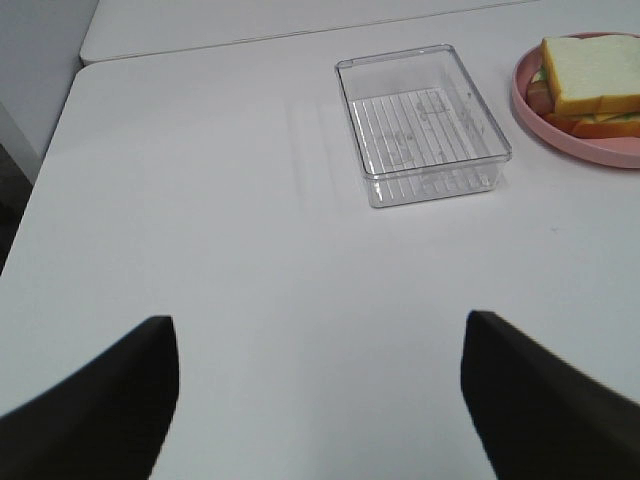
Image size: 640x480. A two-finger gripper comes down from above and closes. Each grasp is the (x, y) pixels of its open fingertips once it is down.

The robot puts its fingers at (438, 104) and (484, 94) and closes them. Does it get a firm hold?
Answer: Yes

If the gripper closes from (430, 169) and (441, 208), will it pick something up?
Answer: Yes

